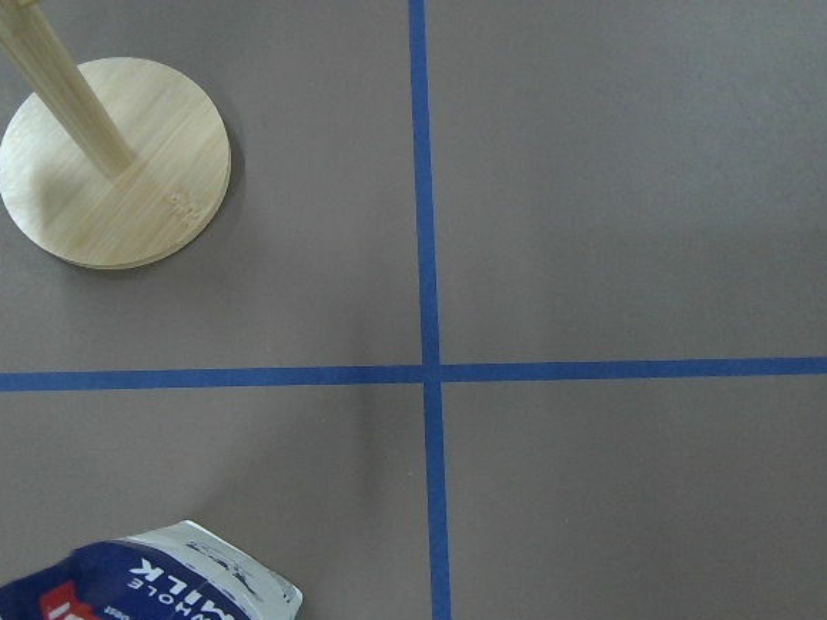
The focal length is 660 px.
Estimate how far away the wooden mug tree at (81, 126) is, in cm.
37.6
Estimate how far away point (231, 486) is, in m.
0.356
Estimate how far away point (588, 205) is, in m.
0.396
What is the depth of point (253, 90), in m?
0.403
